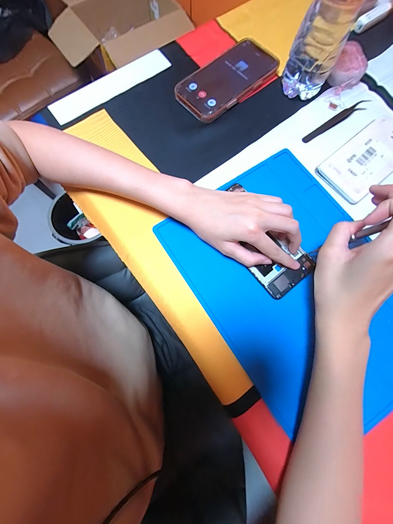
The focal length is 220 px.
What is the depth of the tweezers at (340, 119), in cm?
32.4
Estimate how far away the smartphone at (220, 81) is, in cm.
34.0
